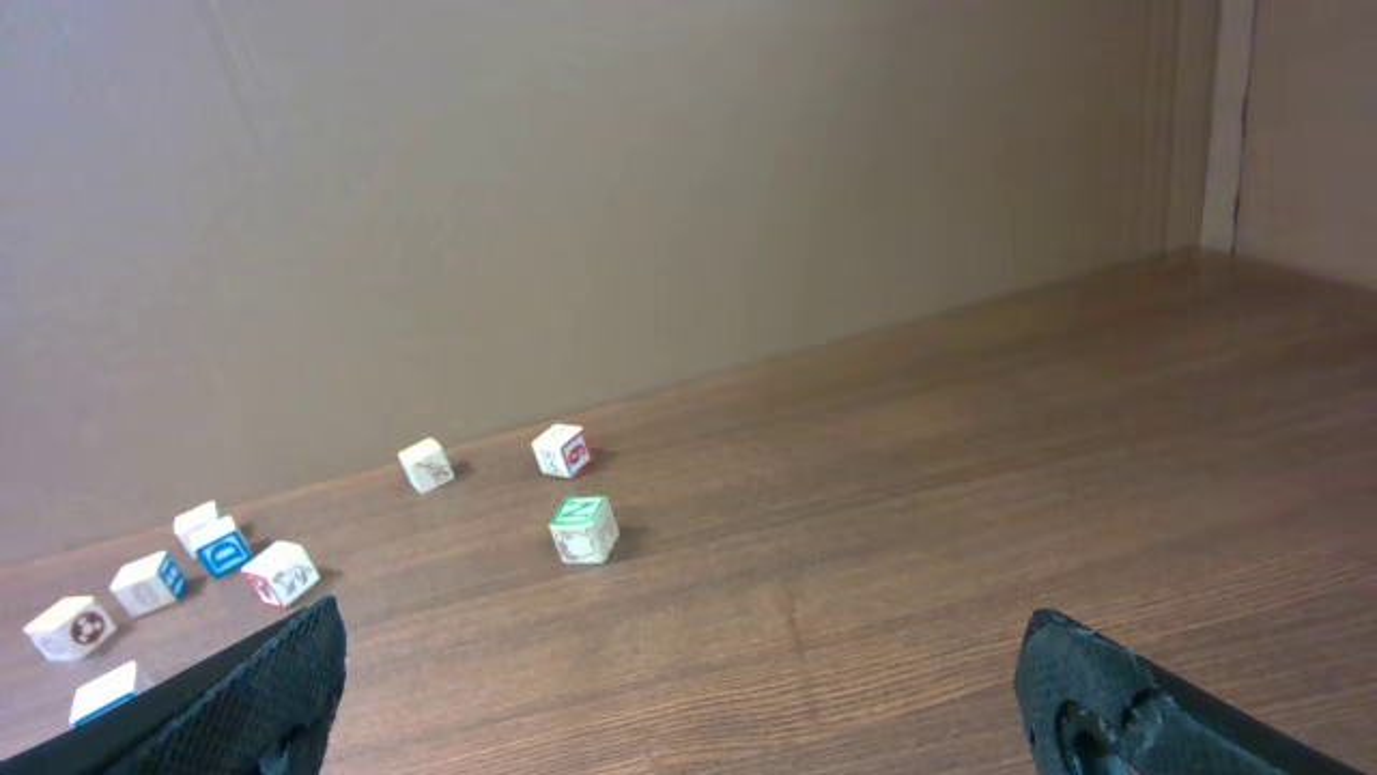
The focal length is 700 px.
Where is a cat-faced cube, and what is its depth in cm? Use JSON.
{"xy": [280, 571], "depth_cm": 46.0}
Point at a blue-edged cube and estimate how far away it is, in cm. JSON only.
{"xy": [218, 539], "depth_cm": 52.1}
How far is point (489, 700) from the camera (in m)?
0.348
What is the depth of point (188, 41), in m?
0.494
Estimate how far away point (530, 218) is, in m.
0.569
